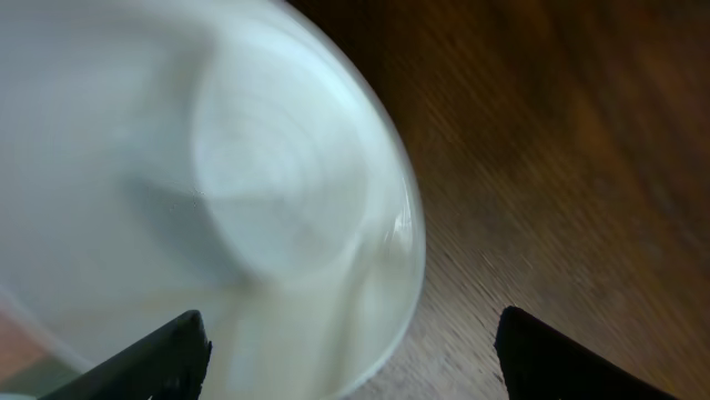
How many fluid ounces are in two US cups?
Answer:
16 fluid ounces
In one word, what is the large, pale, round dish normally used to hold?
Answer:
Food
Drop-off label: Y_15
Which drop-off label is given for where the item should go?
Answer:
The item should go to Y_15.
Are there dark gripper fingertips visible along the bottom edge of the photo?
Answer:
Yes, two of them
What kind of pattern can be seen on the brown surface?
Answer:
Wood grain
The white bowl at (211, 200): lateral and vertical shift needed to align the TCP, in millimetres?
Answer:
left by 53, up by 13
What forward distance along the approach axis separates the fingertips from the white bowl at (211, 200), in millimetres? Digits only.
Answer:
49
